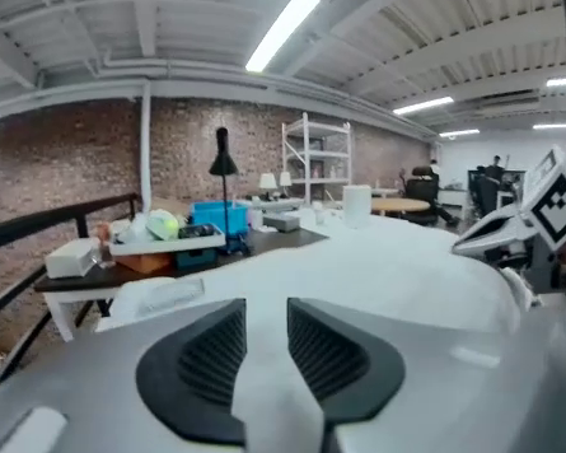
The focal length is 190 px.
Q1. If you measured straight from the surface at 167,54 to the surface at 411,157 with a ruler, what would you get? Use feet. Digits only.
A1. 20.6

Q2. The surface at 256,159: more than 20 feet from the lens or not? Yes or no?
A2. No

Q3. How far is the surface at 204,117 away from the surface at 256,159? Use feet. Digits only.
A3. 3.4

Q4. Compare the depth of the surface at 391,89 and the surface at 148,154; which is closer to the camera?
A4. surface at 148,154

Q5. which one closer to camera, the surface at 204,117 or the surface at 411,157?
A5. surface at 204,117

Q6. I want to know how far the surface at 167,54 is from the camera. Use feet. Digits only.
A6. 5.6

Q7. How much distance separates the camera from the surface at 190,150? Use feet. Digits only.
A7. 7.8

